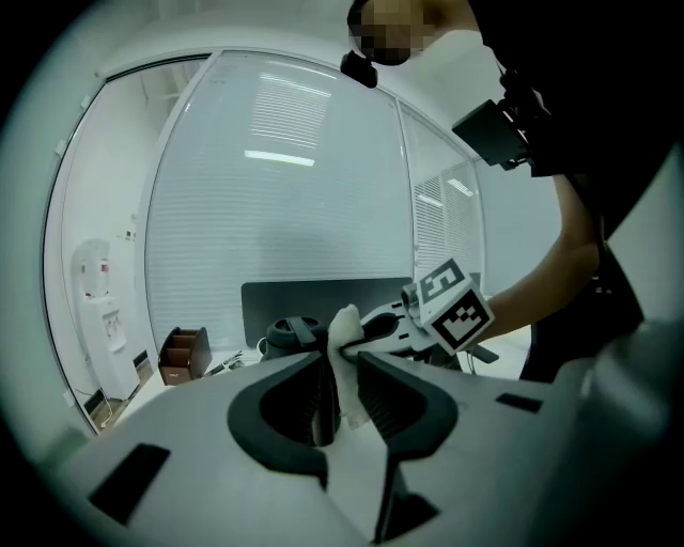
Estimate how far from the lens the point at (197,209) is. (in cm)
Somewhere near 43.5 centimeters.

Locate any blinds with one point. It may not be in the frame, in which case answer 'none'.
(290,193)

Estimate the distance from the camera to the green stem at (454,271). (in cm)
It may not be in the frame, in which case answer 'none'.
none

